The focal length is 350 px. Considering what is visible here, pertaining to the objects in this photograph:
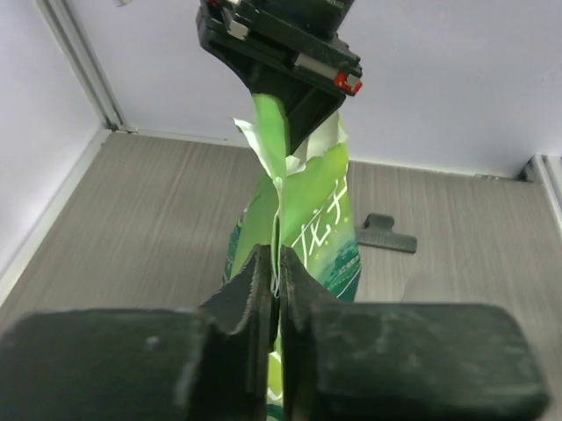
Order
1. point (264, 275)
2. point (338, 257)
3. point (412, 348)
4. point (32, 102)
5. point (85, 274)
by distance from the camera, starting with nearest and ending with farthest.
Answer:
point (412, 348) < point (264, 275) < point (338, 257) < point (85, 274) < point (32, 102)

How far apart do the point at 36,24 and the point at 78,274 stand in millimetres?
338

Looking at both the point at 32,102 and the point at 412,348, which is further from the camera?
the point at 32,102

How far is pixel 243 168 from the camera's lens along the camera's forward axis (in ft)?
1.765

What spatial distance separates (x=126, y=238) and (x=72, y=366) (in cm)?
47.6

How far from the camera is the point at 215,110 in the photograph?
0.569 meters

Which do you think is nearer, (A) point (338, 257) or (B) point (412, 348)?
(B) point (412, 348)

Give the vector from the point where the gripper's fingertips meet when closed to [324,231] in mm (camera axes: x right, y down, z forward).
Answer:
(38, -3, 128)

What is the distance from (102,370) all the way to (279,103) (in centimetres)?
22.5

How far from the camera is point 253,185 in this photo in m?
0.520

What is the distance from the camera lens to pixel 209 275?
436mm

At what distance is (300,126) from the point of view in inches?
10.01

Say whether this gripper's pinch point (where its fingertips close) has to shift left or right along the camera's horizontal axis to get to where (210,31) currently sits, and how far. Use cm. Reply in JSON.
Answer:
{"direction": "left", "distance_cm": 3.5}

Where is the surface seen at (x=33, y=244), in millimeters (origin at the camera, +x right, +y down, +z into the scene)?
(-337, 43, 463)

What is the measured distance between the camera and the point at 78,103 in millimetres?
551

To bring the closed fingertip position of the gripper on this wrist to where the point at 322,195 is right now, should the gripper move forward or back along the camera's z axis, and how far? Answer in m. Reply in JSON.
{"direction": "forward", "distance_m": 0.118}

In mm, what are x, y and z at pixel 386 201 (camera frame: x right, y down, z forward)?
(154, -16, 506)

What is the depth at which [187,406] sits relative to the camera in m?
0.029

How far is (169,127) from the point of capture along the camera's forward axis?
24.42 inches

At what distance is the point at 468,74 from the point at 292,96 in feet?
1.152

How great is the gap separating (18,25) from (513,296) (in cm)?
70.9

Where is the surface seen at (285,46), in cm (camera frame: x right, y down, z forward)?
(0.2, -9.6, 19.9)

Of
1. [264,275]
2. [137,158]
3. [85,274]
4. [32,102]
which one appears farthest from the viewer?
[137,158]

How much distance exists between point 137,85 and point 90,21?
0.104 metres

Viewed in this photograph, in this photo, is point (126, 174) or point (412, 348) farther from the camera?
point (126, 174)

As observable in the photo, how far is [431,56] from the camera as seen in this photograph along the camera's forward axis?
450 mm

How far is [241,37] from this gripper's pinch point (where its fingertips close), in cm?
12.0
